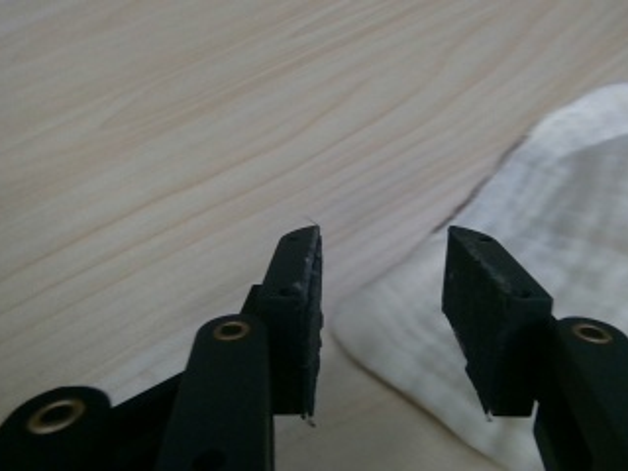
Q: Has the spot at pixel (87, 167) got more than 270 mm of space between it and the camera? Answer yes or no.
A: No.
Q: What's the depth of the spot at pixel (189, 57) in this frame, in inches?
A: Its depth is about 8.3 in.
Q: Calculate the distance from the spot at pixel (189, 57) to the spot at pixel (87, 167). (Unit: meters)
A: That's roughly 0.073 m.
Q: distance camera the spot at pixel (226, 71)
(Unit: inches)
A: About 8.1 in.
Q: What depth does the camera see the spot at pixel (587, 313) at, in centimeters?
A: About 13.8 cm from the camera.
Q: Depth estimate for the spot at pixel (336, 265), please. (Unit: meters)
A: Its depth is about 0.154 m.
